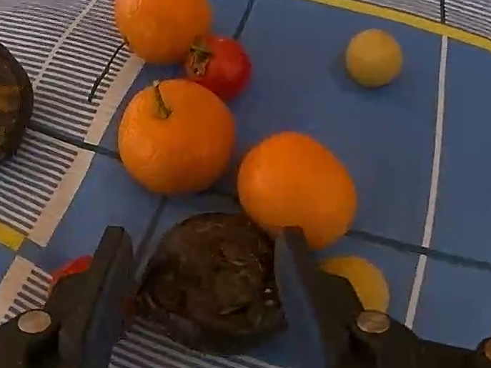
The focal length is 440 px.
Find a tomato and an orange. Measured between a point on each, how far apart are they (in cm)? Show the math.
Tomato: at (221, 66), depth ≈ 16.2 cm
Orange: at (296, 186), depth ≈ 12.6 cm
Gap across the image ≈ 4.5 cm
Depth gap = 16.2 - 12.6 = 3.6 cm
Total distance = √(gap across the image² + depth gap²) = √(4.5² + 3.6²) = 5.8 cm
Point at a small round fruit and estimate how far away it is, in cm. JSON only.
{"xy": [374, 58], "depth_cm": 16.4}
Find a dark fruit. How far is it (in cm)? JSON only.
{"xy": [211, 286], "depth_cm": 11.7}
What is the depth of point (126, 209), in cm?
15.5
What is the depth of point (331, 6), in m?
0.199
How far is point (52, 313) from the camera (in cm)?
7.9
